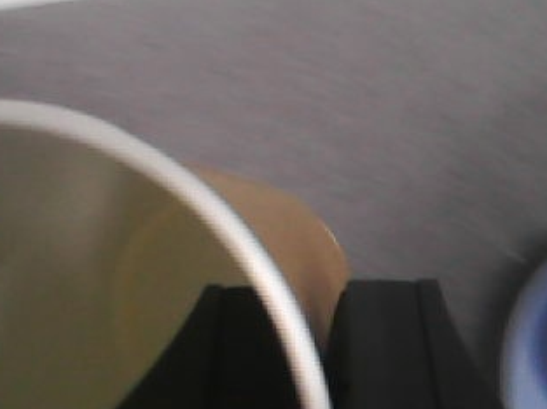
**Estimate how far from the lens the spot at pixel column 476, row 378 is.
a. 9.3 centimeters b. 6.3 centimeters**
a

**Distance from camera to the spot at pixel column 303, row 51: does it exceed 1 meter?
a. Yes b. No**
b

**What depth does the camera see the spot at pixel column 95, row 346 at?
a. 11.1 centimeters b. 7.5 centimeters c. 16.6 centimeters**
c

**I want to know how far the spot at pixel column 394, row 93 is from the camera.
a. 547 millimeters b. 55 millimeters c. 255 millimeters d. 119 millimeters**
a

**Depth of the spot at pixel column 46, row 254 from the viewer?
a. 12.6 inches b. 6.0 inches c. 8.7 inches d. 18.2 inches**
b

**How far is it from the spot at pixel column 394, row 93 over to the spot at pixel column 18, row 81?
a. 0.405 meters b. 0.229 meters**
b

